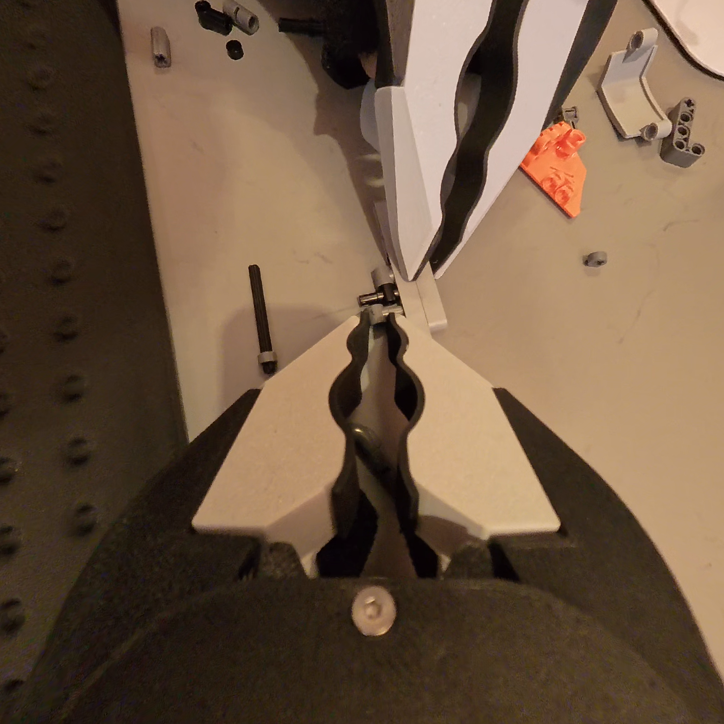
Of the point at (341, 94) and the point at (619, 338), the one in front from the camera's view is the point at (619, 338).
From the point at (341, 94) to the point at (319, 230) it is 2.9 in.
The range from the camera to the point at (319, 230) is 6.5 in.
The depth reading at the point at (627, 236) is 6.5 in.
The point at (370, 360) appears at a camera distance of 6.1 in.
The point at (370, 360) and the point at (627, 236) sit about 5.2 in from each other.
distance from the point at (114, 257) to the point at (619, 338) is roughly 8.2 in
